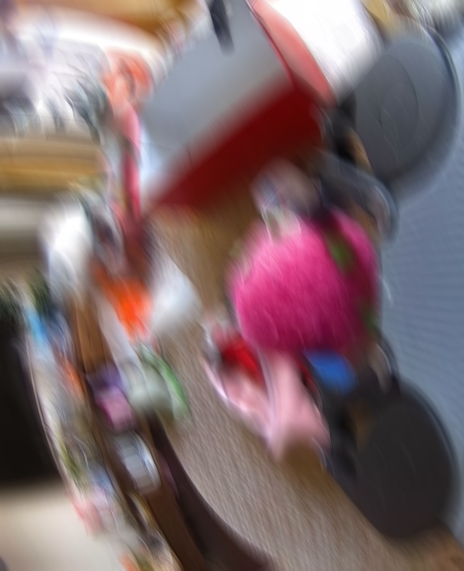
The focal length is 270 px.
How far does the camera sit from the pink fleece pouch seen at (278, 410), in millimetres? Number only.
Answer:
245
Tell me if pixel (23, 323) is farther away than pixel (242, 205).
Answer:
yes
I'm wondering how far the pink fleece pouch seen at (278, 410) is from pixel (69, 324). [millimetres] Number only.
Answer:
1671
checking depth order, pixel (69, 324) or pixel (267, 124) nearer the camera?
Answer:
pixel (267, 124)
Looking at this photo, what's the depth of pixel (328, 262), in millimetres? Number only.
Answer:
117
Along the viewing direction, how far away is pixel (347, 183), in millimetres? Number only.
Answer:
75
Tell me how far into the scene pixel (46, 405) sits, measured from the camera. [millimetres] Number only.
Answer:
1340
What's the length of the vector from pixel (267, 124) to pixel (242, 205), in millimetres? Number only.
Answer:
139
